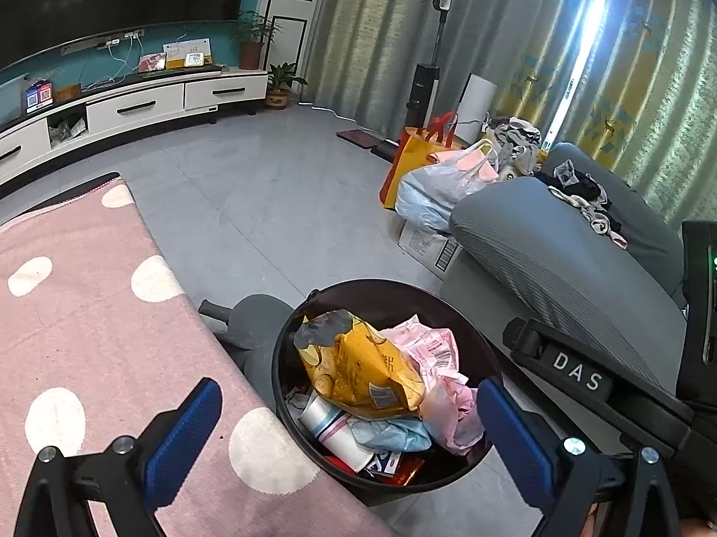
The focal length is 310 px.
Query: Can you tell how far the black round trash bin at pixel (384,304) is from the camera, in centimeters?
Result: 36.0
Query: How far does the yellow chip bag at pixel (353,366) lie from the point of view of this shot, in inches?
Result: 9.3
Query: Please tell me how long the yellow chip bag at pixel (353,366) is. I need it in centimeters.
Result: 12.5
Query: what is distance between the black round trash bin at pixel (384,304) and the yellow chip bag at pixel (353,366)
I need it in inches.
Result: 5.3
